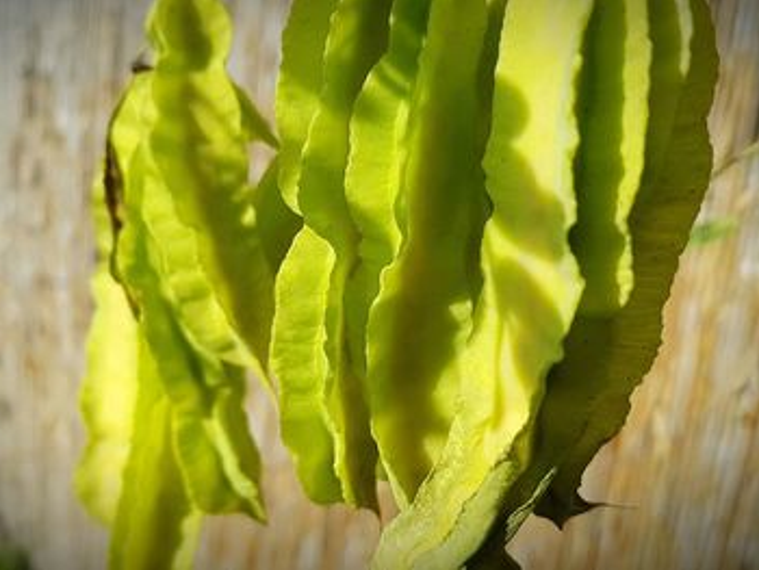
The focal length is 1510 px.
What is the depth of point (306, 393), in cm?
43.5
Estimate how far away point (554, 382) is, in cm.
40.4
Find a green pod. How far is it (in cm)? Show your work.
Pixel: (185, 365)
Endpoints: (142, 83), (233, 508)
Size in pixels = sqrt((233 - 142)**2 + (508 - 83)**2) = 435 px
Real size ~ 14.0 cm
Depth = focal length * real size / size in pixels = 1510 * 14.0 / 435 = 48.6 cm
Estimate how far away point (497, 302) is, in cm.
40.6
